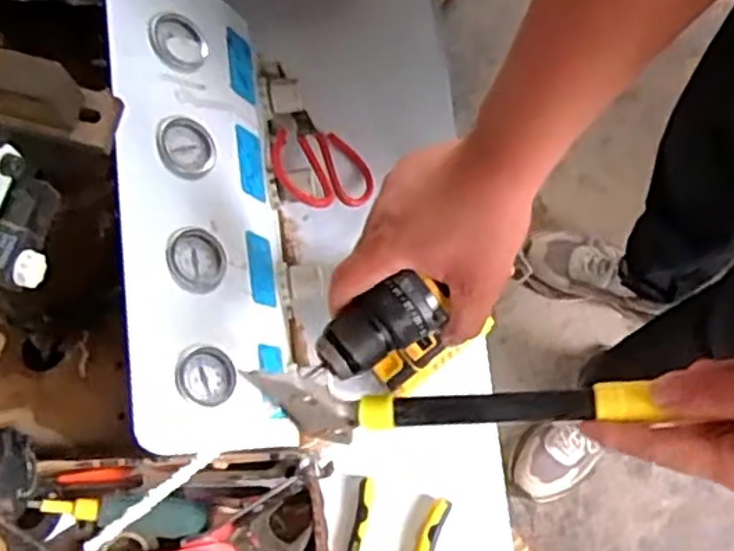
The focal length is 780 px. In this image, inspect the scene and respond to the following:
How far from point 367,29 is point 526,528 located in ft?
2.64

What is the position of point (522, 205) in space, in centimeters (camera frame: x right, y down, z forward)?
(8.7, -3.9, 43.7)

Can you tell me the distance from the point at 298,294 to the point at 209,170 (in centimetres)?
13.3

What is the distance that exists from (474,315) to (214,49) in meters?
0.34

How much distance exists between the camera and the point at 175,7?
0.65m

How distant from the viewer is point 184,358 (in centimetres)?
56.4

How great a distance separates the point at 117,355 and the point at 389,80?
0.40 meters

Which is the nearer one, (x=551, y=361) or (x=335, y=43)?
(x=335, y=43)

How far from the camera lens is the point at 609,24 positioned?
378mm

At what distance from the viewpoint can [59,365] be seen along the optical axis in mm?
725

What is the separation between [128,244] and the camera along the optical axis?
0.56 m

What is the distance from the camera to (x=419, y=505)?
689 mm

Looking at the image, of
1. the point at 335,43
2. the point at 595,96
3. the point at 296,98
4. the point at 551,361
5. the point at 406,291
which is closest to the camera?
the point at 595,96

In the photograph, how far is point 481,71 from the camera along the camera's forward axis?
4.492 feet

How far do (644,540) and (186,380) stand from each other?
3.022 feet

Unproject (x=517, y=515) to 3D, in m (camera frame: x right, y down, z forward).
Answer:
(0.243, 0.387, 1.221)

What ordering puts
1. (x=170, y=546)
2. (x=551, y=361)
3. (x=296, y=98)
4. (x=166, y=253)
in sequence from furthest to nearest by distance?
(x=551, y=361) > (x=296, y=98) > (x=170, y=546) > (x=166, y=253)

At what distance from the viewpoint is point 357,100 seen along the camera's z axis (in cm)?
84.3

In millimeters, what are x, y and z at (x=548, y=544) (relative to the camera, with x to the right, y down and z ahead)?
(289, 429, 1202)

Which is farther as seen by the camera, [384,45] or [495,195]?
[384,45]

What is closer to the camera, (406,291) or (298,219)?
(406,291)

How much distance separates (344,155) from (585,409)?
1.311ft

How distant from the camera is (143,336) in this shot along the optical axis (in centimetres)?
54.7
